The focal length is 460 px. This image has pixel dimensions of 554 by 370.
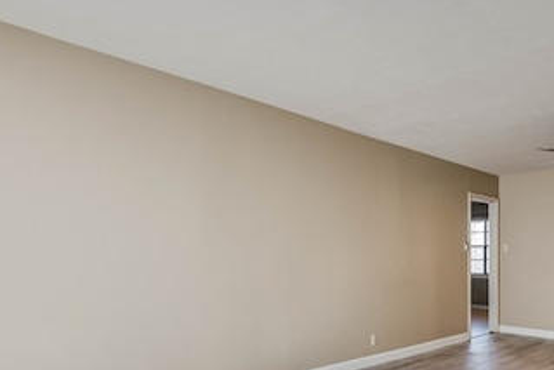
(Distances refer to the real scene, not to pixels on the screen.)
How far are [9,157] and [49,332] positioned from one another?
3.70ft

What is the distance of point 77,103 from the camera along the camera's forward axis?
3.57 metres

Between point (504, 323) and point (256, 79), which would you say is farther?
point (504, 323)

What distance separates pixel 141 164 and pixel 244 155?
0.91 meters

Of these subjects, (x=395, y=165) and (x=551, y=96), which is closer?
(x=551, y=96)

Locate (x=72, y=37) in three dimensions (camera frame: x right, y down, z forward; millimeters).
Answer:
(-1269, -910, 3498)

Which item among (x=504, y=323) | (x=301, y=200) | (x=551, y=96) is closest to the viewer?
(x=551, y=96)

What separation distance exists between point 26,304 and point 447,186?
16.6 ft

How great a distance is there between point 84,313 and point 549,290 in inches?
244

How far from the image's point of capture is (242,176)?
4.26 m

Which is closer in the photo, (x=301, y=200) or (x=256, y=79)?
(x=256, y=79)

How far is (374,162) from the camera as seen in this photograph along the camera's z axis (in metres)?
5.37

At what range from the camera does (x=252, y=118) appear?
441 cm

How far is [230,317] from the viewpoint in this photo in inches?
157

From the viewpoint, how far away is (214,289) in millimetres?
3936

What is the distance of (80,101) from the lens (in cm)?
358

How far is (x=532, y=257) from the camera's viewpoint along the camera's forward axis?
6578mm

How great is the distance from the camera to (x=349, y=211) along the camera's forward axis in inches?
198

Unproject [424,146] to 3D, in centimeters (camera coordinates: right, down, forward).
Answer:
(186, -46, 567)

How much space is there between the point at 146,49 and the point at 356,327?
10.7ft

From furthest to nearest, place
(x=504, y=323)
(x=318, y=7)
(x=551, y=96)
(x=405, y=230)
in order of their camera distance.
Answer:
1. (x=504, y=323)
2. (x=405, y=230)
3. (x=551, y=96)
4. (x=318, y=7)

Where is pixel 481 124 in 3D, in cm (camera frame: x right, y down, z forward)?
(214, -62, 465)

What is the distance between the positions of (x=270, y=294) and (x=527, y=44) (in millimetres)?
2874
